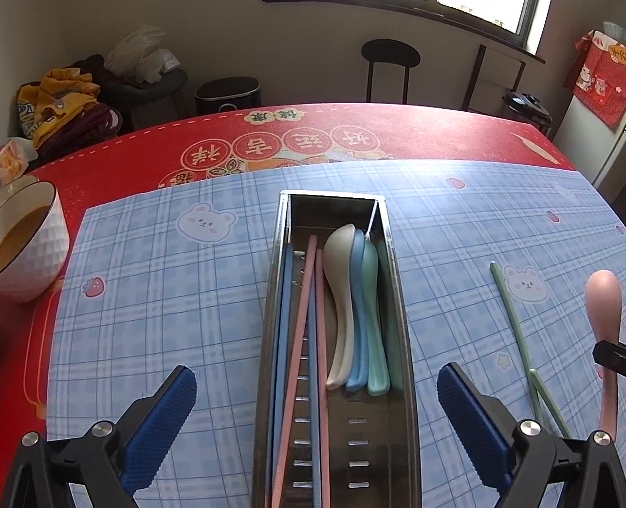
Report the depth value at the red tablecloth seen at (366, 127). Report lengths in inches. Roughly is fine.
18

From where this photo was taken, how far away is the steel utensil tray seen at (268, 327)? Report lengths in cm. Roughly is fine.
19

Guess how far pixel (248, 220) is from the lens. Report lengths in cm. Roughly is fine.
30

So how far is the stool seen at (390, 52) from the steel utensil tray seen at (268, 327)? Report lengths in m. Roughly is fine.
1.23

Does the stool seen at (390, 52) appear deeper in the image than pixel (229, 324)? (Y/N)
Y

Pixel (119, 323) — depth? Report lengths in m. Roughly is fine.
0.22

